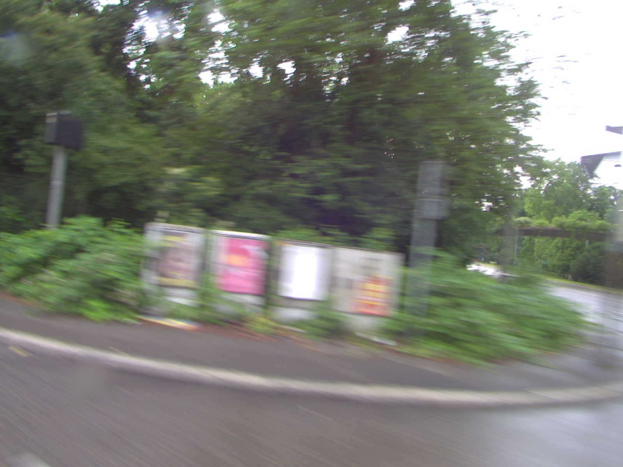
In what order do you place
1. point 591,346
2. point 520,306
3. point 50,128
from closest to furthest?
point 50,128
point 520,306
point 591,346

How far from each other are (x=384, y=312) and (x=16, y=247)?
21.0ft

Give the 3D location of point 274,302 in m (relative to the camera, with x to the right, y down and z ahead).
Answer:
(-0.62, 1.10, 6.36)

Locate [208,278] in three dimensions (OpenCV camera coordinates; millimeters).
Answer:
(-1661, 698, 6158)

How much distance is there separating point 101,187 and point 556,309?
10741mm

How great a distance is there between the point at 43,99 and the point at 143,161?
240 cm

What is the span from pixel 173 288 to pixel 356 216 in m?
6.04

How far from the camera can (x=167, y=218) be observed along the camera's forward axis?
915 cm

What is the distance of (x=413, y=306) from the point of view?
22.4 feet

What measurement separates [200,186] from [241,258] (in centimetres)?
388

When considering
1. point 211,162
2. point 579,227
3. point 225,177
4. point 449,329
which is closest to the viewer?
point 449,329

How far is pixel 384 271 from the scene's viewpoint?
6621mm

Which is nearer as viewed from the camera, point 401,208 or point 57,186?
point 57,186

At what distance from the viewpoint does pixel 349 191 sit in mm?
9801

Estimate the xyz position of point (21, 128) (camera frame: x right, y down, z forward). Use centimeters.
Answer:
(-681, -237, 906)

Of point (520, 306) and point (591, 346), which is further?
point (591, 346)

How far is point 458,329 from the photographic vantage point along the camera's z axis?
624 centimetres

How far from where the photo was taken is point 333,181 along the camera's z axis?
10.6 m

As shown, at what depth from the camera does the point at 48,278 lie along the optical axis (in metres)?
6.27

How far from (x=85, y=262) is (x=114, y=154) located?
4287 millimetres

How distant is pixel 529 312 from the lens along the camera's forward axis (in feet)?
25.8

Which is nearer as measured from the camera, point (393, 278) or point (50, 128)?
point (393, 278)

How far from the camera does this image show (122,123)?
42.8 ft
